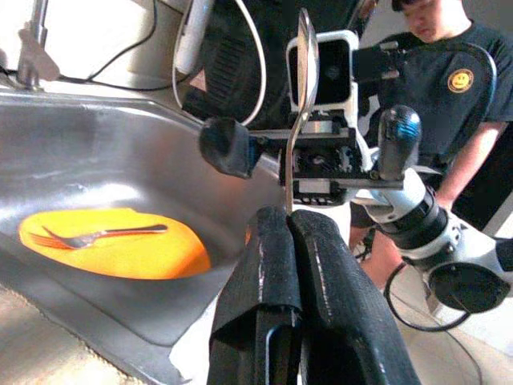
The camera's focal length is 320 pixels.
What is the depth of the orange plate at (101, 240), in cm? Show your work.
True size ≈ 23.9 cm
Edge pixels: (19, 233), (205, 250)
Size in the image = √((205 − 19)² + (250 − 233)²) = 187 px
Distance = focal length × true size / size in the image = 320 × 23.9 / 187 = 40.9 cm
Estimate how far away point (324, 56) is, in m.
0.211
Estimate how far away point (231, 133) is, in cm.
17.4
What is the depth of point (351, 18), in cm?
56.6
